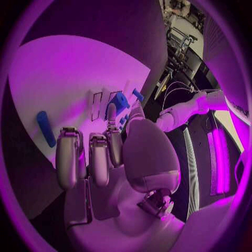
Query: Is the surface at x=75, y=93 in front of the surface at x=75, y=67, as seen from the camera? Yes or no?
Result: No.
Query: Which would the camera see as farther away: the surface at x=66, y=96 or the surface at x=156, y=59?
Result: Out of the surface at x=66, y=96 and the surface at x=156, y=59, the one further from the camera is the surface at x=156, y=59.
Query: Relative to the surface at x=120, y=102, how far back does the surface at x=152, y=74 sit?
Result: Behind the surface at x=120, y=102, at a greater camera distance, sits the surface at x=152, y=74, by 0.182m.
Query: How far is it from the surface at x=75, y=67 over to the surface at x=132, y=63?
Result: Between the surface at x=75, y=67 and the surface at x=132, y=63, the distance is 0.142m.
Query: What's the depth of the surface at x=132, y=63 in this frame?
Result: The distance from the camera to the surface at x=132, y=63 is 0.159m.
